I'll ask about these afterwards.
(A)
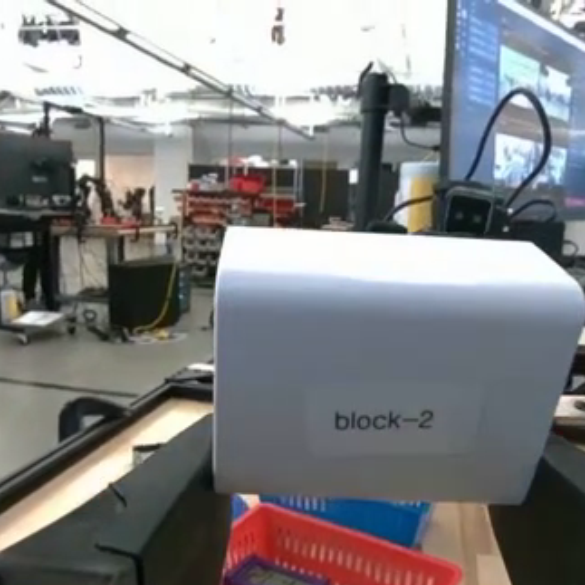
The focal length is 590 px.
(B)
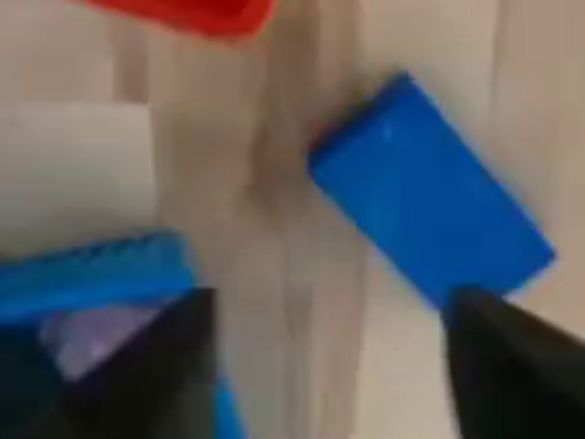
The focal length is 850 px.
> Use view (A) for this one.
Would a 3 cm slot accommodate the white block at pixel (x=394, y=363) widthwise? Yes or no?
no
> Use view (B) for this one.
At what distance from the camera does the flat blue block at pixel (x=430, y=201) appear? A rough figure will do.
approx. 22 cm
